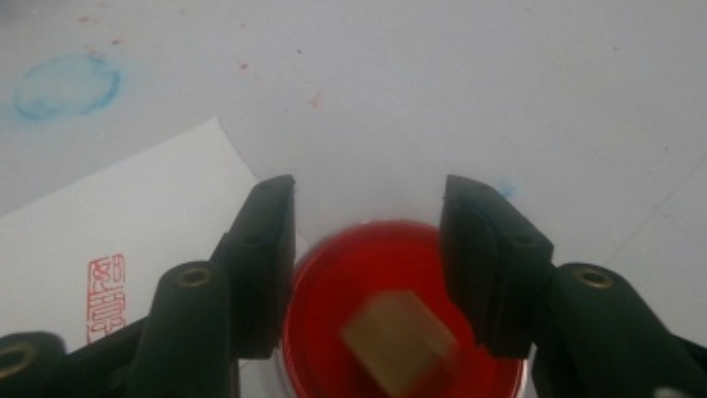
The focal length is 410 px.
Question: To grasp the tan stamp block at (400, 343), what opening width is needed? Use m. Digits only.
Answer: 0.026

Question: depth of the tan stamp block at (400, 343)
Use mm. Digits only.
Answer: 119

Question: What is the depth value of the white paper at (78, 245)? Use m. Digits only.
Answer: 0.156

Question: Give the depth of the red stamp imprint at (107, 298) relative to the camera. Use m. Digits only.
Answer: 0.145

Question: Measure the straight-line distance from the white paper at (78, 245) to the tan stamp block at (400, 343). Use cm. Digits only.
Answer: 12.5

